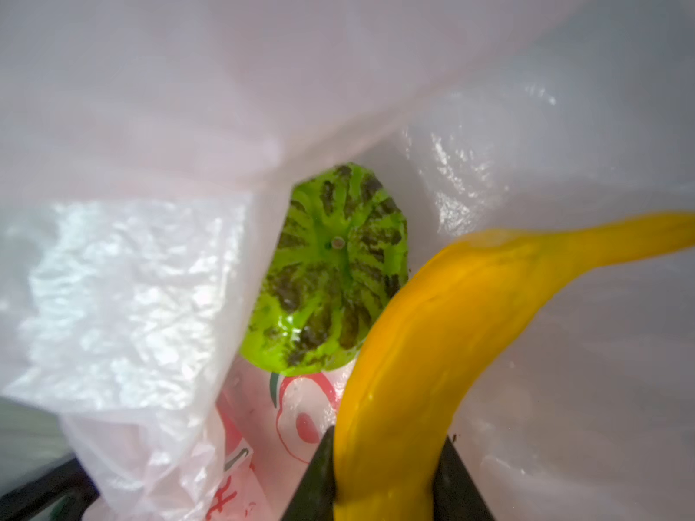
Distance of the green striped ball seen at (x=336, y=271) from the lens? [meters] 0.095 m
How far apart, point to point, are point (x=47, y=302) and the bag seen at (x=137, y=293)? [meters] 0.019 m
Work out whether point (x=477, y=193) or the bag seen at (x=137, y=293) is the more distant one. point (x=477, y=193)
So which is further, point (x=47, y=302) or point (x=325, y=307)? point (x=325, y=307)
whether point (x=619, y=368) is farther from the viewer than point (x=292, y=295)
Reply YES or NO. YES
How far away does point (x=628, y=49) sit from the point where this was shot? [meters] 0.099 m
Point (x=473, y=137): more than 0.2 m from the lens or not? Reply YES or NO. NO
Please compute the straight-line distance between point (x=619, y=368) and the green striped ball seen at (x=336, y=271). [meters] 0.125 m
